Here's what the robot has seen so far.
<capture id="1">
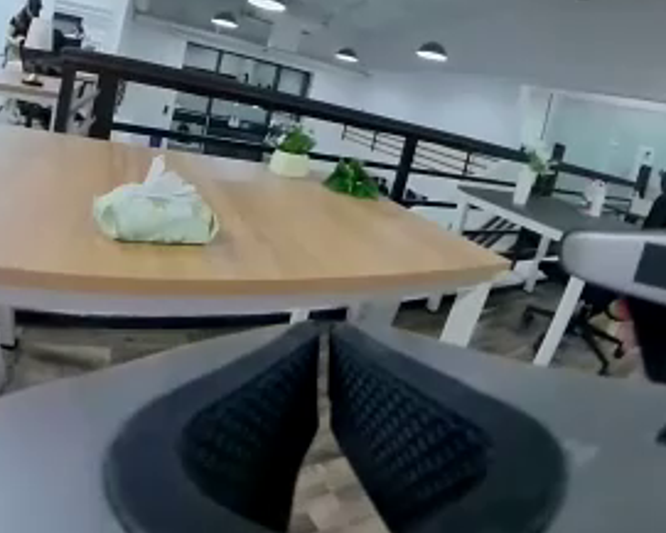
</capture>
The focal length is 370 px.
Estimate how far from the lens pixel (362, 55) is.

6.54 metres.

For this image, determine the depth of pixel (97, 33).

That's 4.06 metres.

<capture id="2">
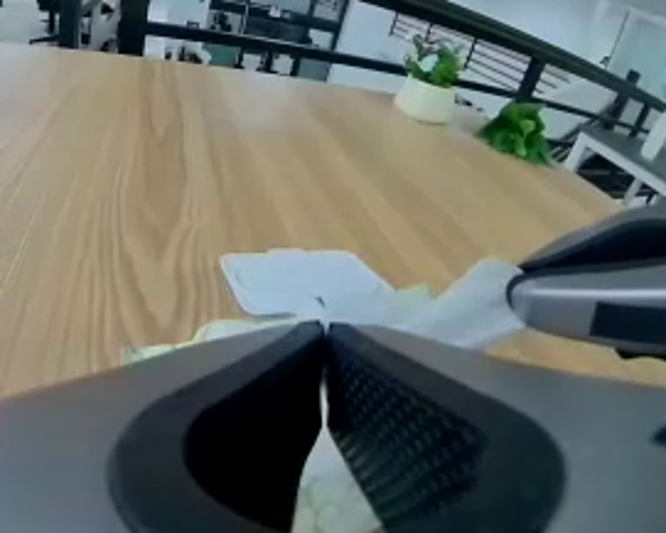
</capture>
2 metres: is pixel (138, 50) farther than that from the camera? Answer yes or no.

no

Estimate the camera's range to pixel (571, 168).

Looks like 1.49 metres.

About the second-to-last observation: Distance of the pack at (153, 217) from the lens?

That's 0.50 metres.

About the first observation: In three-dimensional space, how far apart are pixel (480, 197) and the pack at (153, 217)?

The distance is about 1.73 metres.

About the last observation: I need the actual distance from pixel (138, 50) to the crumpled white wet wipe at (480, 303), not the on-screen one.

They're about 0.88 metres apart.

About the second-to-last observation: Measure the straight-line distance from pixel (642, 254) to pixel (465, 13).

I'd say 6.61 metres.

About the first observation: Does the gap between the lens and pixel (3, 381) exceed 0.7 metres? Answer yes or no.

yes

